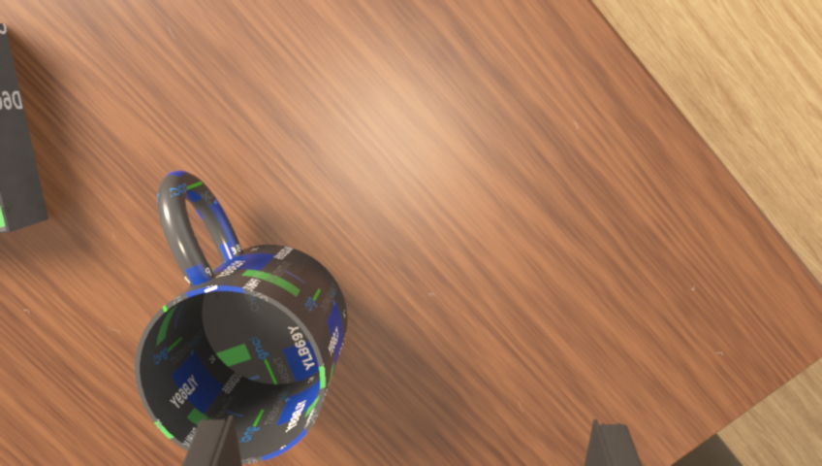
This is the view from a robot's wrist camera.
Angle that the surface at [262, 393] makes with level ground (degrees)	89
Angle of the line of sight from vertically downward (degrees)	13
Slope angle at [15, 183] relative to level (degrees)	90
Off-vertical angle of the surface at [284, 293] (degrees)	0
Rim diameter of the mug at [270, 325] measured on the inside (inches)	3
